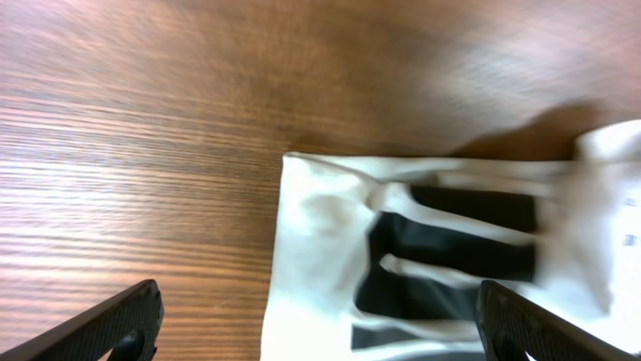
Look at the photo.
I need the approach-axis distance from the fingertips to the cloth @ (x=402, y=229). Answer in cm. Return JSON.
Answer: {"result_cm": 5.0}
How far to the side of the end effector does the cloth lie? Answer in cm. Return JSON. Use signs: + is right.
Answer: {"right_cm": 3.7}
